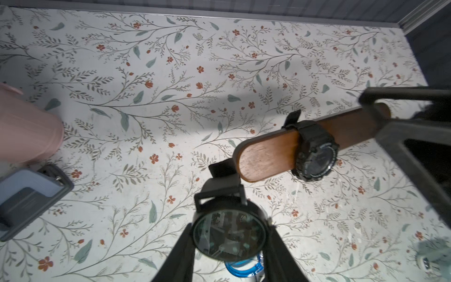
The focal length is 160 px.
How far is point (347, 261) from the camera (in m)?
0.319
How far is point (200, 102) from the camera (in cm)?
34.4
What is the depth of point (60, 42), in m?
0.321
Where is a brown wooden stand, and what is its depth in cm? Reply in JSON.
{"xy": [263, 156], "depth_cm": 17.5}
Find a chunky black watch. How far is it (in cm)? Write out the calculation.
Position in the image: (317, 152)
Edge pixels: (307, 120), (319, 179)
Span in the image = sqrt((319 - 307)^2 + (179 - 120)^2) = 60 px
Physical span: about 6.8 cm
Distance from the camera = focal length * physical span / span in the image = 160 * 6.8 / 60 = 18.1 cm
